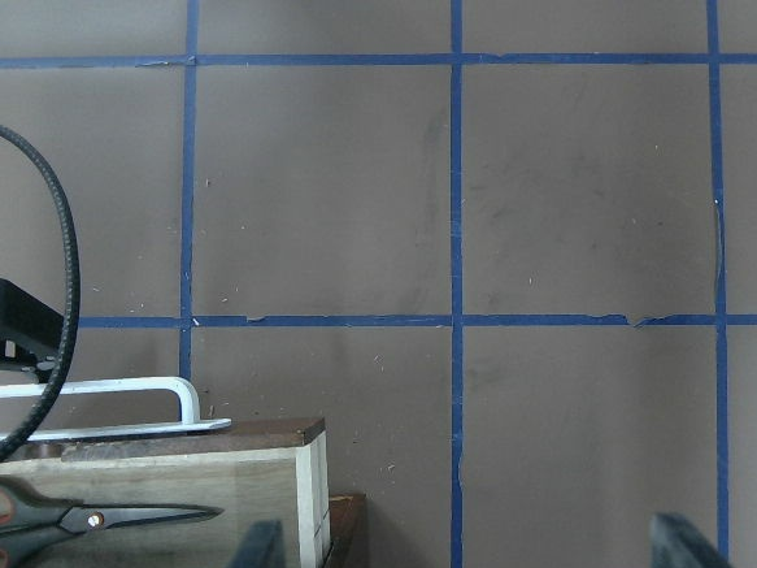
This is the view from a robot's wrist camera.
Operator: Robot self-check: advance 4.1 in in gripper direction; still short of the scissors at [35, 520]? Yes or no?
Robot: yes
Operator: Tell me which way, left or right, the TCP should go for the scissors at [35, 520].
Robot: left
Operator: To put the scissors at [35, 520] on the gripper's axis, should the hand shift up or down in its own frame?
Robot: down
